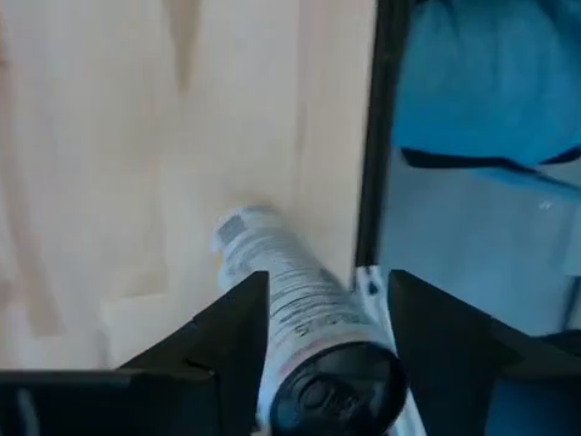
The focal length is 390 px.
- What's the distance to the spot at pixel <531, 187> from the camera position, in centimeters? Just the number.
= 59.0
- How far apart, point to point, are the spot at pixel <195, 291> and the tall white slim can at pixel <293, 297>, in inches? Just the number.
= 5.5
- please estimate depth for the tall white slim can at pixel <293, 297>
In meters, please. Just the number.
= 0.156
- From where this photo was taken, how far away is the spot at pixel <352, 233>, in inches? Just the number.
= 11.8
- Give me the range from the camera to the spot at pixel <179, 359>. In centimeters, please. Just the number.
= 6.0
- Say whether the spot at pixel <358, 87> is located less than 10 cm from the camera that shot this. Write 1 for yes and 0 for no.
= 0
